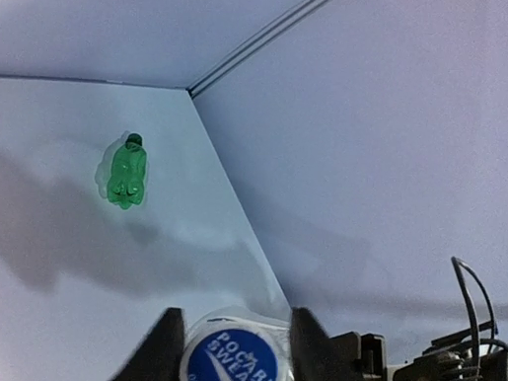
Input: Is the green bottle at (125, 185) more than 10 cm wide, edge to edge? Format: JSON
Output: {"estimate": false}
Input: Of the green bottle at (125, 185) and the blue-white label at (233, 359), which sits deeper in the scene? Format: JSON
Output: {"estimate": "green bottle"}
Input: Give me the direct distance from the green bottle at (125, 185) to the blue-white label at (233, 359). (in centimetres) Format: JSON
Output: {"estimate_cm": 46.3}
